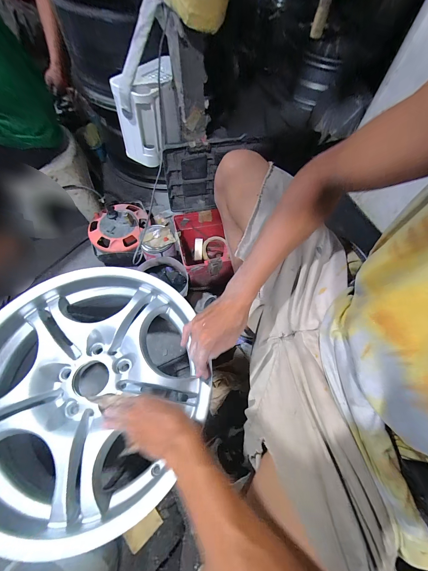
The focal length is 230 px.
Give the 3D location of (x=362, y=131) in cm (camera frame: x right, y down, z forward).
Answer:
(17.8, -18.4, 27.7)

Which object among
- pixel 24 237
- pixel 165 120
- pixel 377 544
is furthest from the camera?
pixel 24 237

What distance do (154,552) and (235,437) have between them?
273 mm

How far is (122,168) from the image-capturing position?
93.2 centimetres

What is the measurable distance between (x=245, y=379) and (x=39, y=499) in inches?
17.85

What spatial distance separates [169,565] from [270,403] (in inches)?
17.29

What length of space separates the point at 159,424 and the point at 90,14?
2.958ft

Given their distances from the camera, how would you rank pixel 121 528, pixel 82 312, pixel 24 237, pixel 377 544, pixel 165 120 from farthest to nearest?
pixel 24 237, pixel 82 312, pixel 165 120, pixel 121 528, pixel 377 544

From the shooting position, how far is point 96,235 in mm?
743

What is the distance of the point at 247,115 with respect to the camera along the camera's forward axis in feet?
3.54

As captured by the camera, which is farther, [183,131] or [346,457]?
[183,131]

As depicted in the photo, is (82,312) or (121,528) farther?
(82,312)

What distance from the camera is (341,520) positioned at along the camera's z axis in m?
0.25

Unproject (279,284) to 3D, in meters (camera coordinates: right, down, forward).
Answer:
(0.123, -0.002, 0.430)

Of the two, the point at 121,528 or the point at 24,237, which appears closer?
the point at 121,528

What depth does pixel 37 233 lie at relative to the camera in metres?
0.80

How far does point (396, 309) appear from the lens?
0.733 feet

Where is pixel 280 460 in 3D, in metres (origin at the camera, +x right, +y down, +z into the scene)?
(0.091, 0.238, 0.311)

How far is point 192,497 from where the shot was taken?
0.784 ft

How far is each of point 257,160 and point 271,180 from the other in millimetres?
48

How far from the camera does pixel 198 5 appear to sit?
344mm

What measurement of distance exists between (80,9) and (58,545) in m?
1.04

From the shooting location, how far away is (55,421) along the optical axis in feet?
1.35
